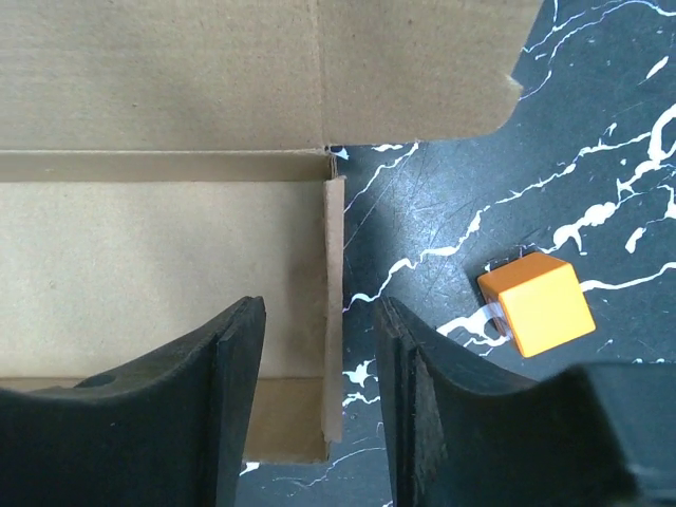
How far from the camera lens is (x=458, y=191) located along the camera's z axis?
17.5cm

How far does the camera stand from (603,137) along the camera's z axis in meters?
0.169

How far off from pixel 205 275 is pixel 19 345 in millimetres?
99

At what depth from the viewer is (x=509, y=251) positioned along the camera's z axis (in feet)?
0.586

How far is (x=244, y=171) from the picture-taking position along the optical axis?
165 mm

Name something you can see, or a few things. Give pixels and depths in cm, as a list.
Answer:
- orange cube (533,303): 15.2 cm

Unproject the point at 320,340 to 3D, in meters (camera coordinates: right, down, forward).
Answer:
(-0.008, 0.038, 0.188)

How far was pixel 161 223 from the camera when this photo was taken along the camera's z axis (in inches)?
7.20

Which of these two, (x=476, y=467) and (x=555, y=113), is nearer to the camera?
(x=476, y=467)

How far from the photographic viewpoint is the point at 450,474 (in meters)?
0.064

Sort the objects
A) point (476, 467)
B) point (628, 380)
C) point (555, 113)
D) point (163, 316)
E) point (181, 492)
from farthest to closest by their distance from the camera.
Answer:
point (163, 316) → point (555, 113) → point (181, 492) → point (476, 467) → point (628, 380)

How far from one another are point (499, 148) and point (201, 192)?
12.8cm

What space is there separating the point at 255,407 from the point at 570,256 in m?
0.148

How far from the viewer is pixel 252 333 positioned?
0.127m

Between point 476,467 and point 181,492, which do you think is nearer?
point 476,467

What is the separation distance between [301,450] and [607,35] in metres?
0.198

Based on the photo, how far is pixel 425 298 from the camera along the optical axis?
183mm

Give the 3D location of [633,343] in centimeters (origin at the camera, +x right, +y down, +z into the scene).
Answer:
(13.1, 3.8, 18.3)
